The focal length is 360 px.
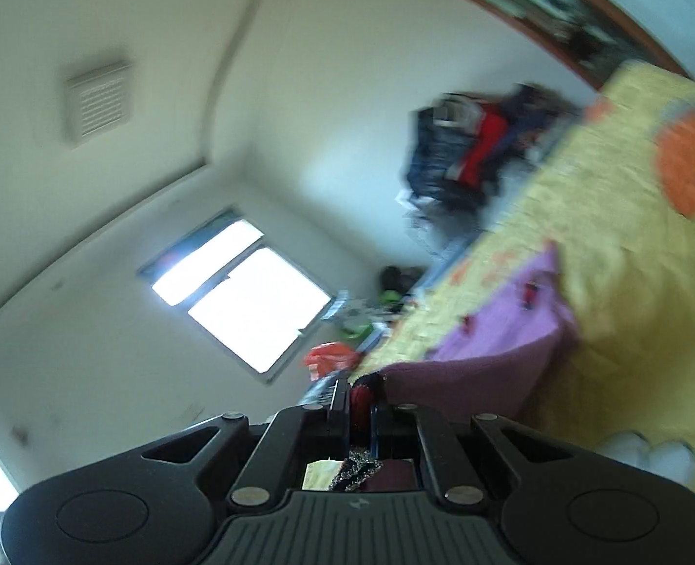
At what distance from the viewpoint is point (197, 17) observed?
1.936 metres

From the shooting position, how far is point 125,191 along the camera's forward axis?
257.5 cm

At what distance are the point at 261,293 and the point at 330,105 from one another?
178.7 centimetres

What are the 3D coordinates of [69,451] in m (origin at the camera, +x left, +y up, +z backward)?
(2.042, -1.175, -1.852)

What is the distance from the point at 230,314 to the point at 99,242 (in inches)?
53.29

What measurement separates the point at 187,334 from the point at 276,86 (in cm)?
237.8

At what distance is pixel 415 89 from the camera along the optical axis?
247.5 cm

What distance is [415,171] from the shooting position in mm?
2539

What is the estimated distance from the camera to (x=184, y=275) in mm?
3047

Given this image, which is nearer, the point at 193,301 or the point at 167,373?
the point at 167,373

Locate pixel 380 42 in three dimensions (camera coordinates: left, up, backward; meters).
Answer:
(-0.237, 1.860, -2.365)

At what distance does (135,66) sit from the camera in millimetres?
1845

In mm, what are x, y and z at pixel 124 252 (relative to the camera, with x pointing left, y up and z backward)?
(2066, 306, -2906)

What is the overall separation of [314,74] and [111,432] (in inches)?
129.51

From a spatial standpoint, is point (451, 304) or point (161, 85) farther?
point (161, 85)

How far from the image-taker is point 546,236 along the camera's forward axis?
0.501 metres

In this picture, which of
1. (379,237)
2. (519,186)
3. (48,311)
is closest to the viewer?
(519,186)

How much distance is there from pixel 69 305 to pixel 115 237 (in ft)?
2.401

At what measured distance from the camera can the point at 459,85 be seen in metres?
2.274

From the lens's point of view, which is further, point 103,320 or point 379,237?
point 379,237

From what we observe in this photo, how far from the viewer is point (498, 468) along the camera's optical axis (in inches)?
2.50

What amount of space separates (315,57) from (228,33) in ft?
2.574

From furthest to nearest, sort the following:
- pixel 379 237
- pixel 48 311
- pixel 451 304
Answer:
pixel 379 237
pixel 48 311
pixel 451 304
